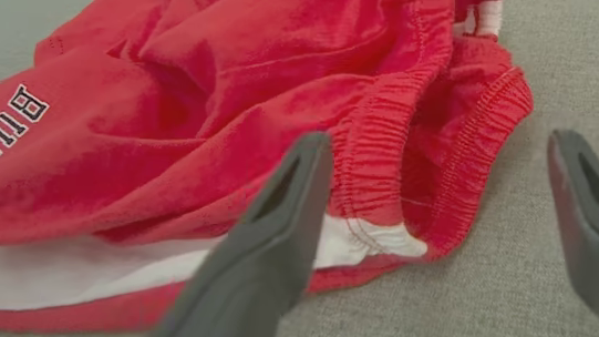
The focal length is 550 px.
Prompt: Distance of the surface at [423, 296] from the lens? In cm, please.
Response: 17.7 centimetres.

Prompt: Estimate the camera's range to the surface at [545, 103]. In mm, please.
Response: 214 millimetres.

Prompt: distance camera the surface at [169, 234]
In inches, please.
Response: 7.9 inches.

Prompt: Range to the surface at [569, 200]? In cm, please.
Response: 8.1 centimetres.

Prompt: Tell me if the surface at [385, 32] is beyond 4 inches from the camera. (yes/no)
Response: Yes.

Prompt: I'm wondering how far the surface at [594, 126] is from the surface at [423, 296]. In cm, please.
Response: 9.5 centimetres.

